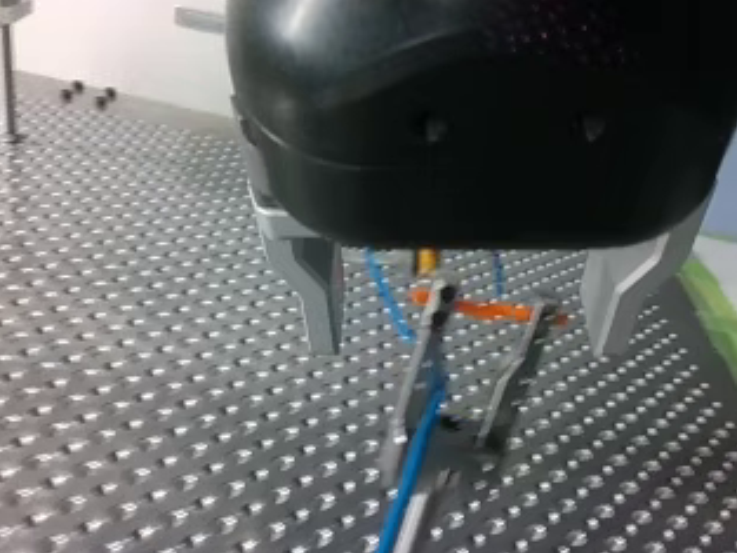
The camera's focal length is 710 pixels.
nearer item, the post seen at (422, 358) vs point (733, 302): post seen at (422, 358)
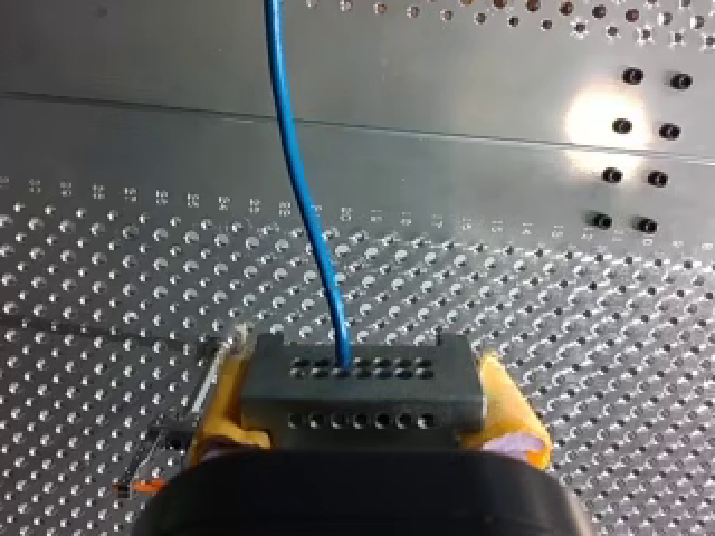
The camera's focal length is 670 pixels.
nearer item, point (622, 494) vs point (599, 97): point (599, 97)
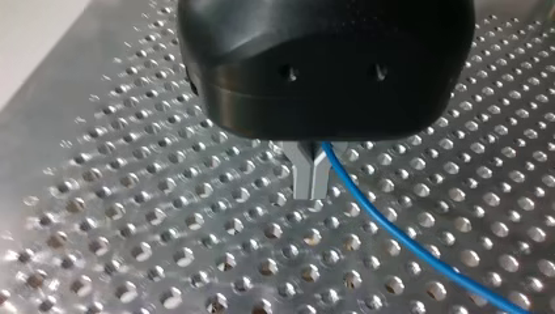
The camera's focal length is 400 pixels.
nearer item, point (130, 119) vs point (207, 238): point (207, 238)
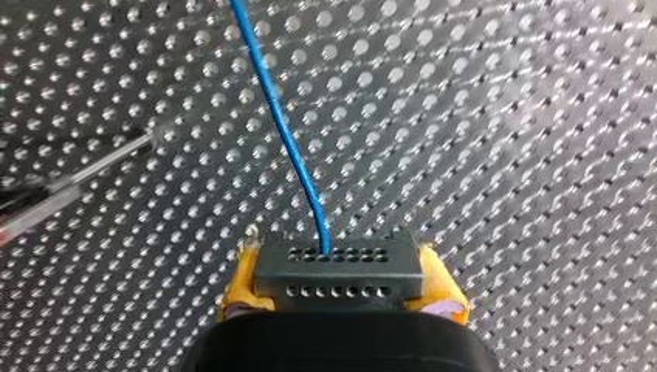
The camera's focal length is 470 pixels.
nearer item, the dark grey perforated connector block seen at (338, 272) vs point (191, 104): dark grey perforated connector block seen at (338, 272)
